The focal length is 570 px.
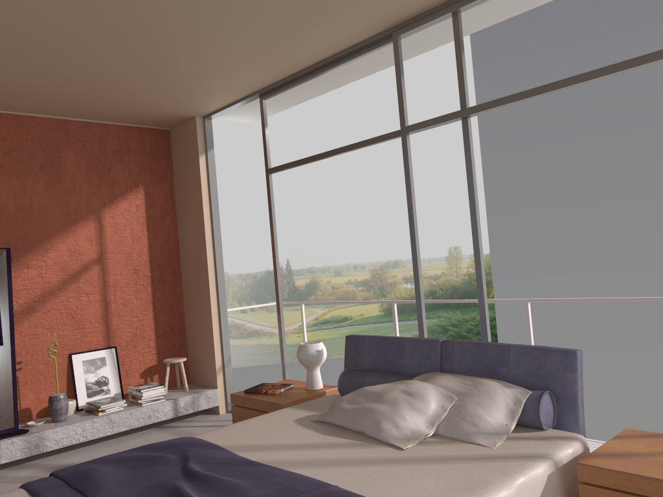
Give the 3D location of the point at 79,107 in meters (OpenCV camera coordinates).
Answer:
(-2.39, -1.34, 5.46)

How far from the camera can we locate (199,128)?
20.0ft

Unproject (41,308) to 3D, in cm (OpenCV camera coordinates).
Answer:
(-275, 57, 546)

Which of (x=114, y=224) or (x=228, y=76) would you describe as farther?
(x=114, y=224)

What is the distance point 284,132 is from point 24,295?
1851cm

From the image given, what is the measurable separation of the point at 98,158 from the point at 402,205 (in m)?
18.2

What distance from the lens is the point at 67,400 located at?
5.19 meters

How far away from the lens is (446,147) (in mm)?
23490

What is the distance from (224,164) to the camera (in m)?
22.9

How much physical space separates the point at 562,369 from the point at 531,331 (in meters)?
1.46

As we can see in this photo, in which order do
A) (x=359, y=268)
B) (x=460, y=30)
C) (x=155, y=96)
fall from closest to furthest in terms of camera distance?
(x=460, y=30) < (x=155, y=96) < (x=359, y=268)

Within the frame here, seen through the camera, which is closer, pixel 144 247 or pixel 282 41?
pixel 282 41

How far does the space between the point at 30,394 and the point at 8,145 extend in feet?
7.65

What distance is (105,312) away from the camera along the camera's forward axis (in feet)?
19.2

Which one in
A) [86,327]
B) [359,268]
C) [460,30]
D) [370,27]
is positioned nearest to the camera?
[460,30]

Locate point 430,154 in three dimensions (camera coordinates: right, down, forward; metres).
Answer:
(4.03, -3.82, 23.45)

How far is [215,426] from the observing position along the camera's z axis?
5580 mm

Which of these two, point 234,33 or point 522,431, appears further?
point 234,33

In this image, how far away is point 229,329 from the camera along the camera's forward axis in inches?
896

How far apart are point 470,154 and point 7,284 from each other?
396 cm

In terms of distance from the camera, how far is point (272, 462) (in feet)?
8.91

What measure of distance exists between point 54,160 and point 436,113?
19756mm

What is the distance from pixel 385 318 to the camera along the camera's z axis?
2315 centimetres
